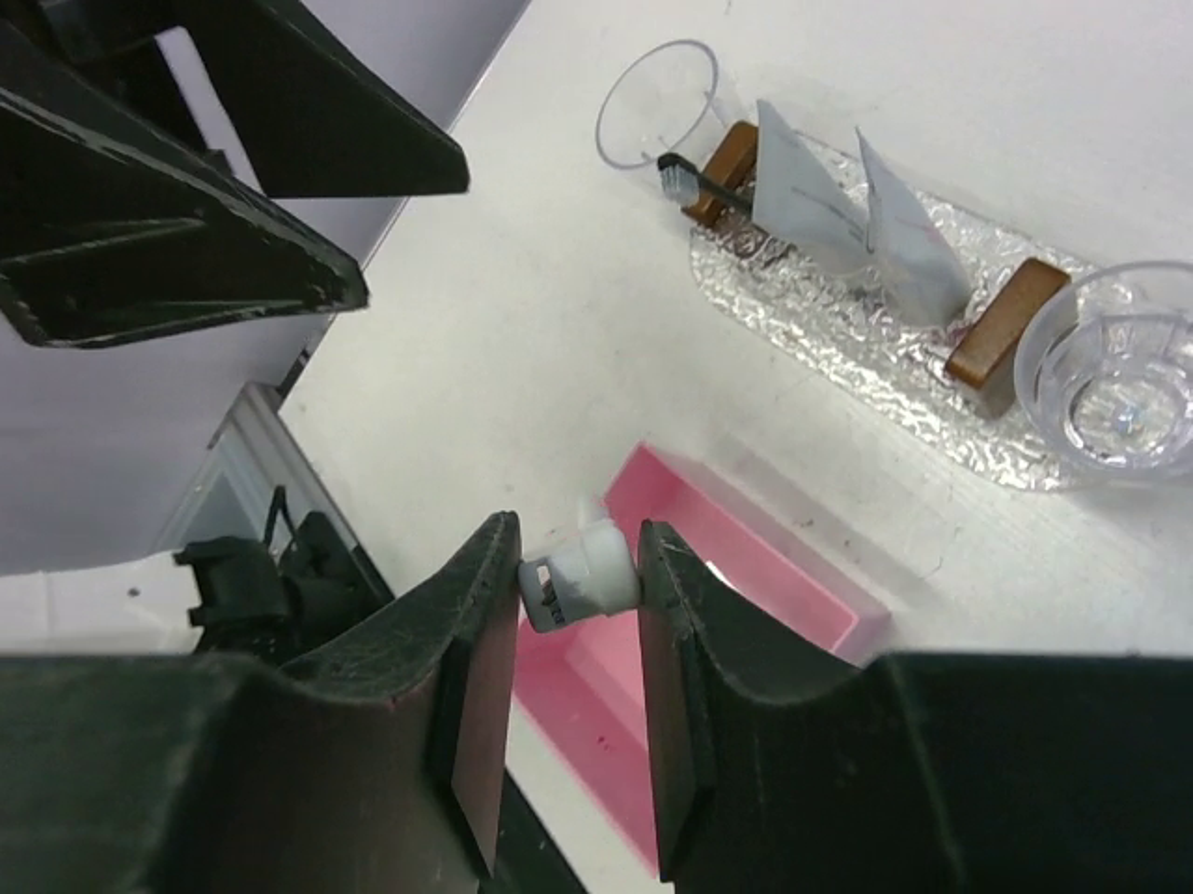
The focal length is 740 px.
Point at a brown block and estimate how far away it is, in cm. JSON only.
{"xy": [979, 364], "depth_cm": 31.4}
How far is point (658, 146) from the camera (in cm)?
48.1
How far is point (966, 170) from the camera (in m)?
0.408
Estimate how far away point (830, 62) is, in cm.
46.7
